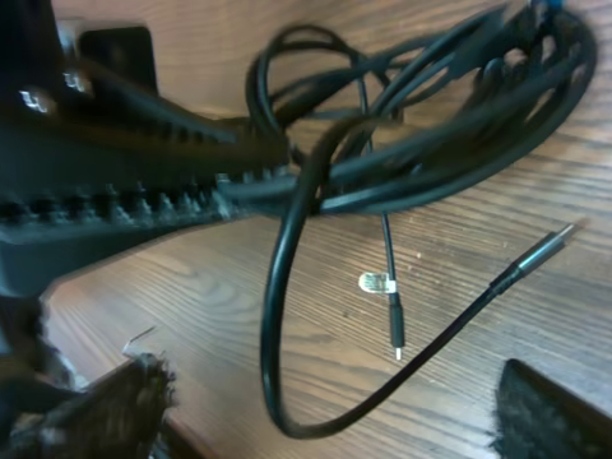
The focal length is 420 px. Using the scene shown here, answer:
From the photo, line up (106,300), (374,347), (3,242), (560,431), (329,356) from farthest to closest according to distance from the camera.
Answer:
(106,300) > (329,356) > (374,347) > (3,242) > (560,431)

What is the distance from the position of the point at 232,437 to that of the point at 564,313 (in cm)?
33.6

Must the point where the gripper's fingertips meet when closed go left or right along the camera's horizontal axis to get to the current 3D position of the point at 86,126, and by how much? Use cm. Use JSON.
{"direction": "left", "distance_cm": 5.9}

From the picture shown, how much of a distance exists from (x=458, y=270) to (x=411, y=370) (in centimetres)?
7.2

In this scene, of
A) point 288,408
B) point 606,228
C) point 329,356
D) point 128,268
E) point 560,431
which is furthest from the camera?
point 128,268

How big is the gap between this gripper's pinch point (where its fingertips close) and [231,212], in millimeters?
54

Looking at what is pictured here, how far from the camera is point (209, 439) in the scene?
0.44 metres

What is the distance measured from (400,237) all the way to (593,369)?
0.12 meters

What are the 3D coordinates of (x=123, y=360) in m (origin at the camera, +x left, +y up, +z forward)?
(0.244, -0.176, 0.573)

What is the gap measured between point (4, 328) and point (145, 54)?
13.3 centimetres

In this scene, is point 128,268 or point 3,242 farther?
point 128,268

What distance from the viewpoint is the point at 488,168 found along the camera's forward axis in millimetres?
113

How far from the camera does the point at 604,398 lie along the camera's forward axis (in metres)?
0.19

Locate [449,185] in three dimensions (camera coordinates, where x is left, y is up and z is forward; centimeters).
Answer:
(-3.9, 1.2, 10.9)

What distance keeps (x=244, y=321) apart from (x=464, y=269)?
0.22 metres

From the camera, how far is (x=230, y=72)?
1.202 ft

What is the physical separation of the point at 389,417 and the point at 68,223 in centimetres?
24.9

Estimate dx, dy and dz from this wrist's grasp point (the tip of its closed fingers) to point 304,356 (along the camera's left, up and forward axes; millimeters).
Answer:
(8, -68, 240)

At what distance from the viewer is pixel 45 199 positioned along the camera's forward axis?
0.360ft

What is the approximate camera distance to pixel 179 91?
42.4 cm

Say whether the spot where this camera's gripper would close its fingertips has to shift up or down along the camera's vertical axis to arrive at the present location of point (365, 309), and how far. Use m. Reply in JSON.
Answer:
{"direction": "down", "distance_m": 0.022}

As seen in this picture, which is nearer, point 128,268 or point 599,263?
point 599,263

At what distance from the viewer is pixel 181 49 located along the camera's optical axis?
414 mm

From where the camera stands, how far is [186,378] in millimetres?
462

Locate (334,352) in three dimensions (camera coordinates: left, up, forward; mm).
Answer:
(-22, -93, 312)

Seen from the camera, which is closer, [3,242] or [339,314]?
[3,242]

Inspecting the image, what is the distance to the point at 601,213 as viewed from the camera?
0.614ft
